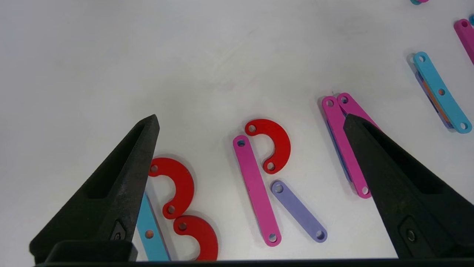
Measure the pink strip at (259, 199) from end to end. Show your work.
Actual span ~ 13.1 cm
Endpoints: (239, 135), (274, 246)
Apparent span = sqrt((274 - 239)**2 + (246 - 135)**2) = 116 px
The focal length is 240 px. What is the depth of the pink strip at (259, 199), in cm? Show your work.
Depth = focal length * actual span / apparent span = 240 * 13.1 / 116 = 27.1 cm
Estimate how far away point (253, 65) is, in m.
0.31
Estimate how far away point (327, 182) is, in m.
0.29
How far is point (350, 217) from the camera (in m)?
0.29
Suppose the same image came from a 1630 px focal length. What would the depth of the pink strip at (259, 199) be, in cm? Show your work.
Depth = focal length * actual span / apparent span = 1630 * 13.1 / 116 = 184.1 cm
